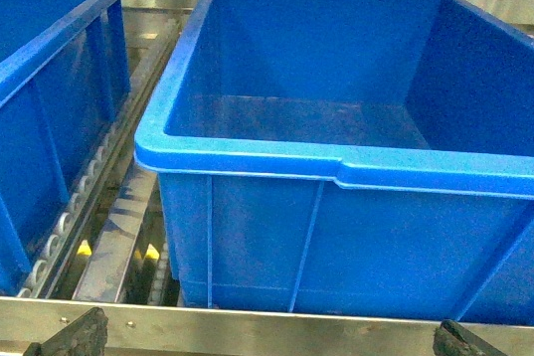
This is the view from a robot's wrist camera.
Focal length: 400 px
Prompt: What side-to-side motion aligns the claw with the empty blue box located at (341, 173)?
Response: Right 5.0 cm

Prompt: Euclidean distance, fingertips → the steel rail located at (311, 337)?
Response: 20.5 cm

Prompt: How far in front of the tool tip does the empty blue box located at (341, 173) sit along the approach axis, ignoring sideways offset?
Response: 12.3 cm

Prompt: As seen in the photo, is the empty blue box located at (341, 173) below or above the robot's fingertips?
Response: Above

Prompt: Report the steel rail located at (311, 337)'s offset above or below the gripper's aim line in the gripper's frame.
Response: Down 14.1 cm

